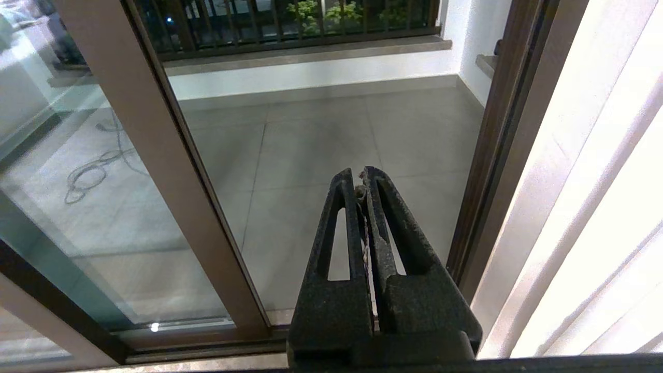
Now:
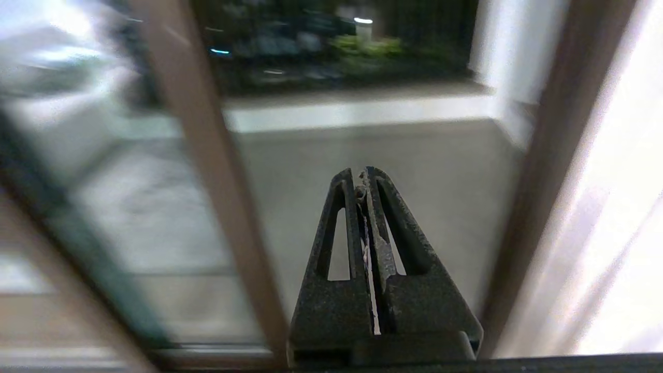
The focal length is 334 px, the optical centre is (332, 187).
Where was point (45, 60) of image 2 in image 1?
out of view
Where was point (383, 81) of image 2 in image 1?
[344, 39]
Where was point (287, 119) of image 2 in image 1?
[243, 84]
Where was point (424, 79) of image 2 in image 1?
[386, 36]
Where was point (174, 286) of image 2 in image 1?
[124, 262]
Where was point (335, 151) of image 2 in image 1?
[298, 115]
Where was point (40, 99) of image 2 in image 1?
out of view
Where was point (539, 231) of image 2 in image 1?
[514, 169]
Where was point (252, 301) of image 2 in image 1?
[214, 271]
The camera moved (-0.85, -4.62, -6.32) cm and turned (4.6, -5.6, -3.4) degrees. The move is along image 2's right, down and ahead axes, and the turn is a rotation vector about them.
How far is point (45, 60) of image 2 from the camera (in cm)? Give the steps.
In image 1: out of view, so can't triangulate
Depth by eye ≈ 51.3 cm
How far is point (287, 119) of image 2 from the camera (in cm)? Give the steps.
In image 1: (243, 84)
Lens distortion: small
Corrected for the turn = (243, 84) rotated by (-4.6, 5.6, 3.4) degrees = (284, 111)
Disparity in y = 111 - 119 = -8 px, too small to triangulate
Depth by eye ≈ 210.7 cm
